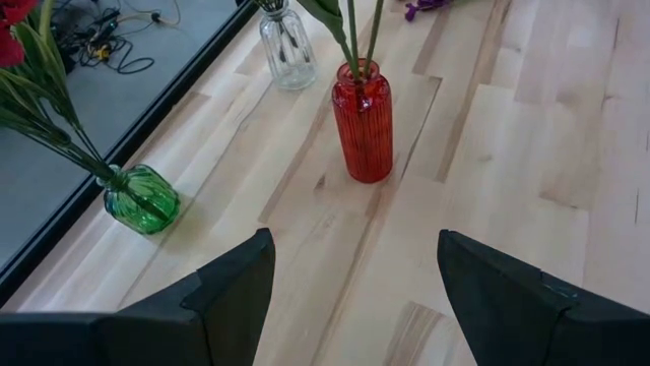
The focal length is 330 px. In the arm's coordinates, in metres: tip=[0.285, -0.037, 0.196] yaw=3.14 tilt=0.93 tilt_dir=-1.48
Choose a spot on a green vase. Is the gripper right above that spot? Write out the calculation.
Green vase: pixel (142, 198)
Going straight down, the gripper lands at: (373, 339)
Offset right in the picture ≈ -0.235 m
Offset up in the picture ≈ 0.139 m
Picture right, in the arm's axes = (cos(yaw), sin(yaw)) = (cos(3.14), sin(3.14)) = (-1.000, 0.002)
Picture up, in the arm's axes = (-sin(yaw), cos(yaw)) = (-0.002, -1.000)
Move = offset right · picture right + offset up · picture up = -0.235 · (-1.000, 0.002) + 0.139 · (-0.002, -1.000) = (0.235, -0.139) m
Target = tip + move = (0.285, -0.037) + (0.235, -0.139) = (0.520, -0.176) m
Distance to move = √(0.235² + (-0.139)²) = 0.273 m
Lined up (within 0.02 m)? 0.273 ≥ 0.02, so no
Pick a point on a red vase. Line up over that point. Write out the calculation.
Red vase: pixel (363, 120)
Going straight down, the gripper lands at: (373, 339)
Offset right in the picture ≈ 0.006 m (measured in the arm's xy plane; from this camera angle, the point appears left of the landing spot)
Offset up in the picture ≈ 0.160 m
Picture right, in the arm's axes = (cos(yaw), sin(yaw)) = (cos(3.14), sin(3.14)) = (-1.000, 0.002)
Picture up, in the arm's axes = (-sin(yaw), cos(yaw)) = (-0.002, -1.000)
Move = offset right · picture right + offset up · picture up = 0.006 · (-1.000, 0.002) + 0.160 · (-0.002, -1.000) = (-0.006, -0.160) m
Target = tip + move = (0.285, -0.037) + (-0.006, -0.160) = (0.279, -0.197) m
Distance to move = √((-0.006)² + (-0.160)²) = 0.160 m
Lined up already (within 0.02 m)? 0.160 ≥ 0.02, so no
